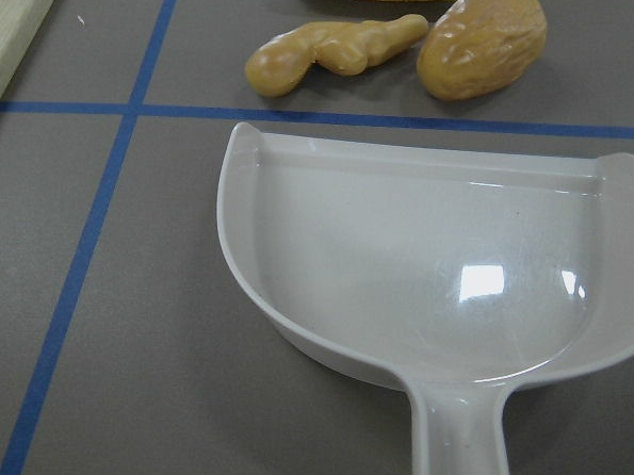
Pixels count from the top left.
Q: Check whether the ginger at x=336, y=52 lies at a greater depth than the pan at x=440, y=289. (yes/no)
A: yes
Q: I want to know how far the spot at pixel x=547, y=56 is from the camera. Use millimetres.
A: 363mm
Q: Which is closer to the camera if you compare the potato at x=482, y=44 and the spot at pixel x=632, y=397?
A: the spot at pixel x=632, y=397
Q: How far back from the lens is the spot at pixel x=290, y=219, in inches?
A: 11.5in
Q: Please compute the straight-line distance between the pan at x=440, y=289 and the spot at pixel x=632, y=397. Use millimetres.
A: 106mm
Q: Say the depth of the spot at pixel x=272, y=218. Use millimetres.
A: 292mm
